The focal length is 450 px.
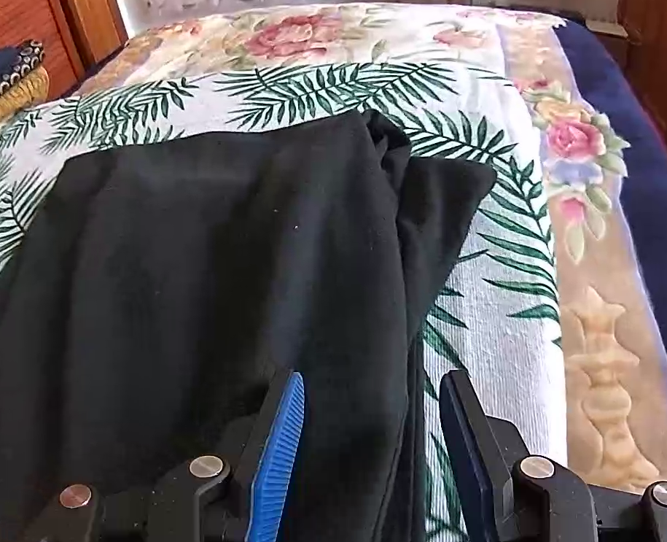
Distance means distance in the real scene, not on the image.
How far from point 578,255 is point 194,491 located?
502 millimetres

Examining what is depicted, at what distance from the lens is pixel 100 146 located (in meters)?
0.26

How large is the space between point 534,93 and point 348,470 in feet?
2.62

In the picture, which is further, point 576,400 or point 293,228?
point 576,400

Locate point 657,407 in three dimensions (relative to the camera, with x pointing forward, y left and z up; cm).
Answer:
(32.3, -29.4, -12.7)

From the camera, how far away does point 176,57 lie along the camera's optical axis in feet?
3.47

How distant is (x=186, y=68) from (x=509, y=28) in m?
0.81

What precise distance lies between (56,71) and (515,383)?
1459 millimetres

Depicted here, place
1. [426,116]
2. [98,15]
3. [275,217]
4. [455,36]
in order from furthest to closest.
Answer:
[98,15]
[455,36]
[426,116]
[275,217]

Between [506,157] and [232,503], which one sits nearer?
[232,503]

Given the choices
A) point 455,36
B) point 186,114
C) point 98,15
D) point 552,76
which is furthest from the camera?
point 98,15

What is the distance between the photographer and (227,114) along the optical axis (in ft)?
0.82

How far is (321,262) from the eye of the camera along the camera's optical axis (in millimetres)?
133

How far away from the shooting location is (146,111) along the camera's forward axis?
0.28 meters

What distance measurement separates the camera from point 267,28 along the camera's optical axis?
1.10m

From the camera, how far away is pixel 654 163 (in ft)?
1.82

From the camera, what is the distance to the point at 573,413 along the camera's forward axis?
349mm

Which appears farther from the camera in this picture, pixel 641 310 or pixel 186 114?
pixel 641 310

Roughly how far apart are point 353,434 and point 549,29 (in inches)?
47.66

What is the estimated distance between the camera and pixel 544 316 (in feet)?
0.44

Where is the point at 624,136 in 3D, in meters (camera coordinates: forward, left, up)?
(0.606, -0.472, 0.223)

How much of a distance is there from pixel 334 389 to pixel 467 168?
10.4 cm

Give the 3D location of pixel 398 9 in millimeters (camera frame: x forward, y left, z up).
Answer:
(1100, -167, 725)
